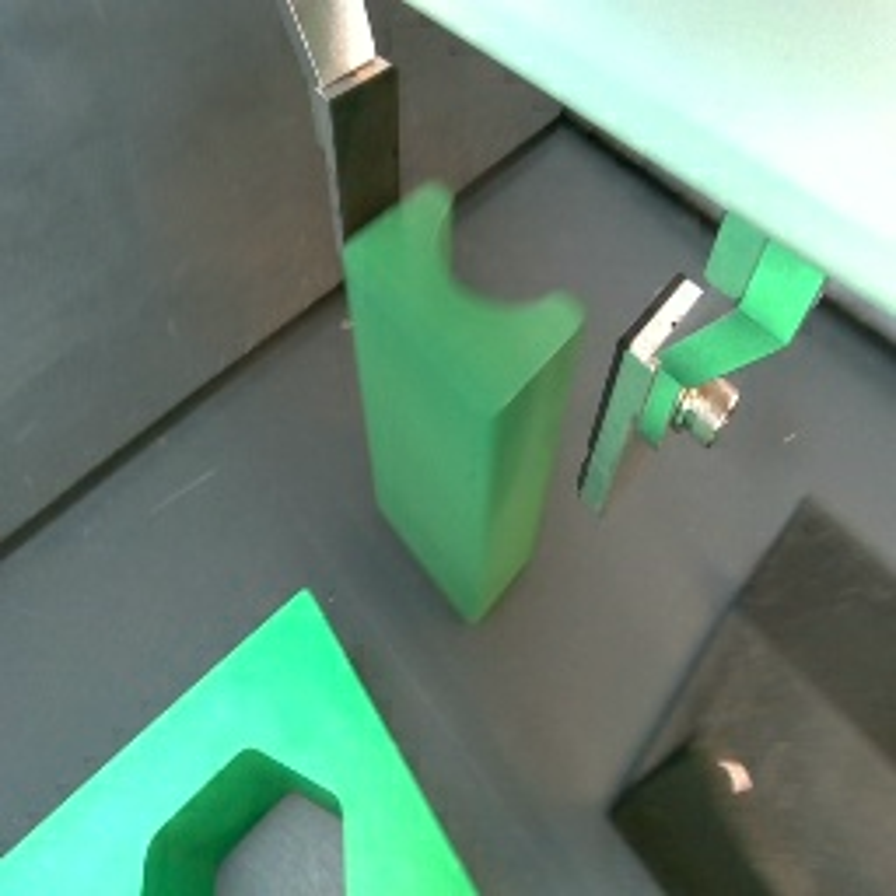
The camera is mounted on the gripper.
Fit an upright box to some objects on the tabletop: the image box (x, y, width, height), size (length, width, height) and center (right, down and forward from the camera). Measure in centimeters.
green notched block: [346, 186, 238, 434]; [6.0, 3.6, 10.0]; [0.2, -0.1, 18.3] cm

